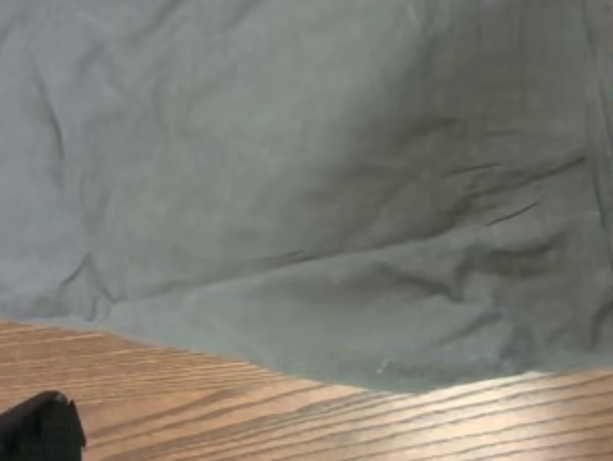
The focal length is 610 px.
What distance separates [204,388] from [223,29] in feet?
0.709

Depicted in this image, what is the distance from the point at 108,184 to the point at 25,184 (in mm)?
52

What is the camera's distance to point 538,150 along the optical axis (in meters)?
0.293

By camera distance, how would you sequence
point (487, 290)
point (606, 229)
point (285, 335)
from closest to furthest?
point (606, 229) < point (487, 290) < point (285, 335)

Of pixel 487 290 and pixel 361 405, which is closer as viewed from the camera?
pixel 487 290

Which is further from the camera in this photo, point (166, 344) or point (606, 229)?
point (166, 344)

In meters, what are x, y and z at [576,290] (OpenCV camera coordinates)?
(0.143, 0.032, 0.314)

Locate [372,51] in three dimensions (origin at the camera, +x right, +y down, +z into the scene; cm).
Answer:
(3.3, -8.8, 29.6)

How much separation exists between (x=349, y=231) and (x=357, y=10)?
11.3cm

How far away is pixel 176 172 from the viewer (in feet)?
1.124

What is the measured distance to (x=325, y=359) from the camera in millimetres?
355

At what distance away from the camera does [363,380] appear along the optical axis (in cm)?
35.7

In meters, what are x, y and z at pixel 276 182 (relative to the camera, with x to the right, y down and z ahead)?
(-0.015, -0.026, 0.330)

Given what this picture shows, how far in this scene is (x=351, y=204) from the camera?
32.3cm

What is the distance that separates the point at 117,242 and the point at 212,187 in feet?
0.222

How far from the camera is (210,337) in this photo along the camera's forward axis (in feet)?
1.212

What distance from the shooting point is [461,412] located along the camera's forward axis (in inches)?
14.06

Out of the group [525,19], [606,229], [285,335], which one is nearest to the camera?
[525,19]

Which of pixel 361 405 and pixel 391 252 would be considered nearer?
pixel 391 252

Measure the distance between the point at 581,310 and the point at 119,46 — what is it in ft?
0.923

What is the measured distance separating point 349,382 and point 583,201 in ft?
0.543

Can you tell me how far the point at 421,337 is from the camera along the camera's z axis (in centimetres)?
33.9

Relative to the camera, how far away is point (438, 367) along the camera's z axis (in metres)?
0.345
